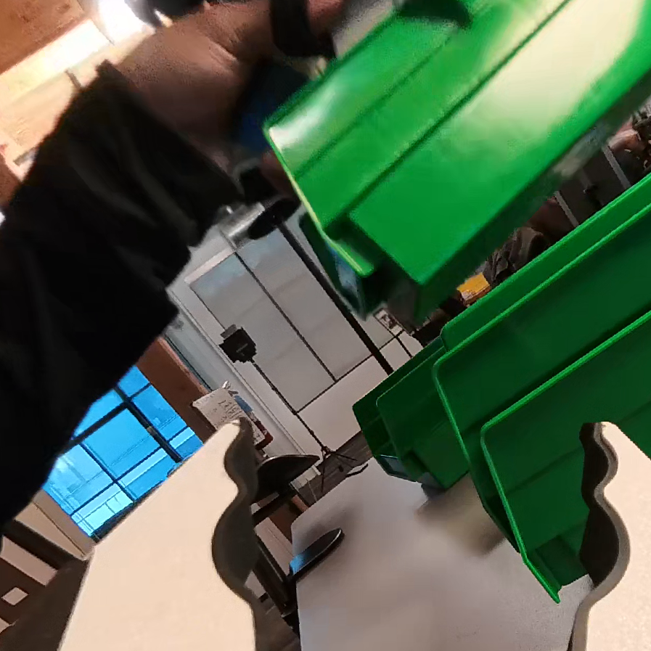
The range from the camera to the spot at (427, 480) is 48.6 centimeters.
The spot at (73, 545) appears at a camera distance of 399.4 centimeters.
Between the spot at (482, 529) and the spot at (73, 545), the distance is 426.9 centimeters.
Along the camera's viewing axis, the spot at (12, 336) is 36.6 centimeters out.
